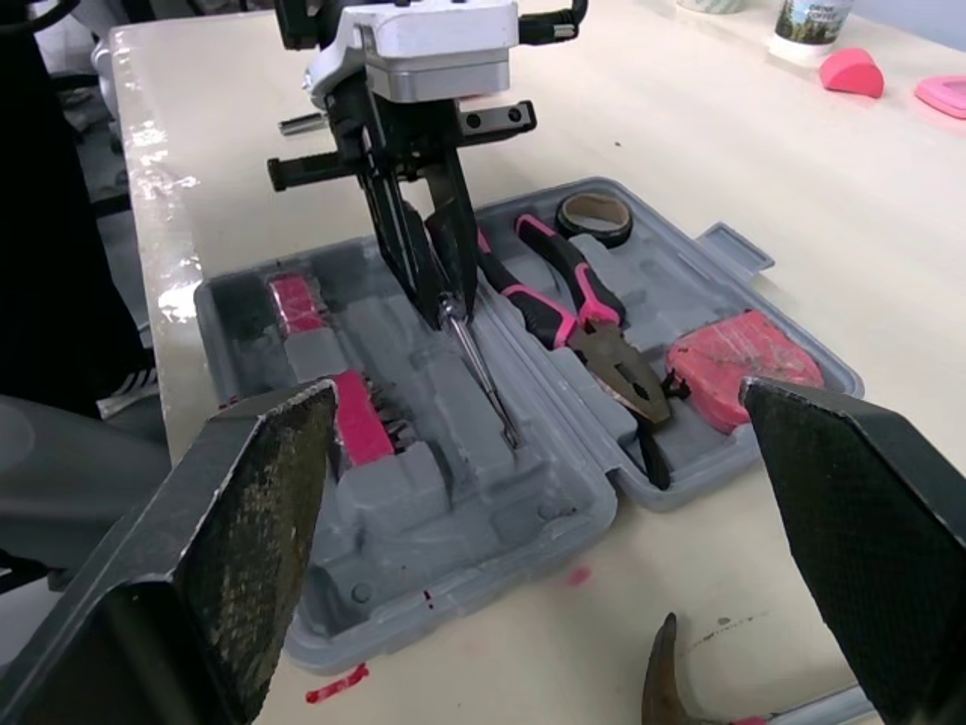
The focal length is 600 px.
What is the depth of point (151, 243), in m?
0.34
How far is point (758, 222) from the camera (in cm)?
36.6
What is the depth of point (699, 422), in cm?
24.7
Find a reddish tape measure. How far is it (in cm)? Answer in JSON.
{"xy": [740, 364], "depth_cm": 25.3}
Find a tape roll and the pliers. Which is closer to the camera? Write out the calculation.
Tape roll: pixel (596, 216), depth ≈ 34.7 cm
Pliers: pixel (581, 310), depth ≈ 28.1 cm
Compare the depths: 28.1 < 34.7
Closer: pliers
